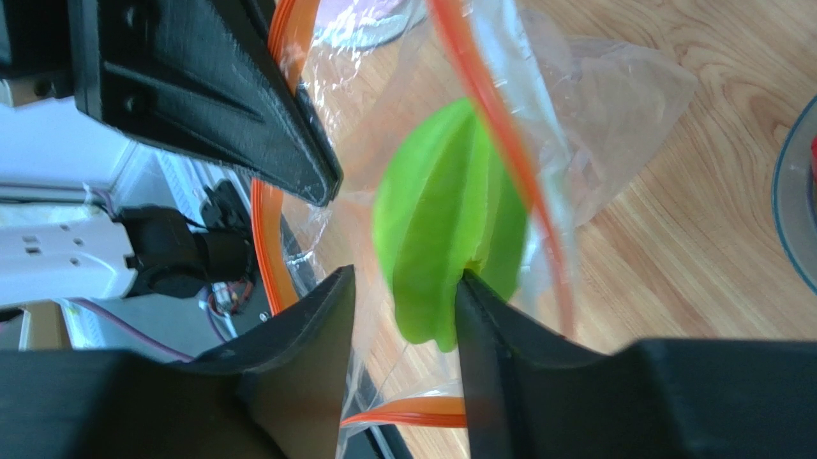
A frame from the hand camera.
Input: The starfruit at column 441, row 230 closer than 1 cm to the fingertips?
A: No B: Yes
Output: A
